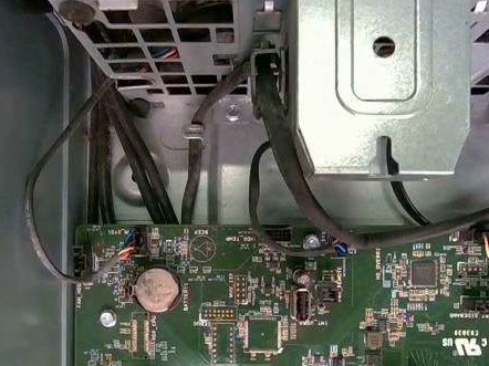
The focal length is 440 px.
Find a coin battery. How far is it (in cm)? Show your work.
Position in the image: (156, 290)
Opposite edges: (141, 305), (173, 273)
Size in pixels = √((173 − 141)² + (305 − 273)²) = 45 px
True size ≈ 2.1 cm
Depth = focal length × true size ÷ size in pixels = 440 × 2.1 ÷ 45 = 20.5 cm
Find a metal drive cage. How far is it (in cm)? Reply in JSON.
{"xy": [378, 77], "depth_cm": 12.1}
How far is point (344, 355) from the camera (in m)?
0.20
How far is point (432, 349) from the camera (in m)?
0.20
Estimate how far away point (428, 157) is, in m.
0.12
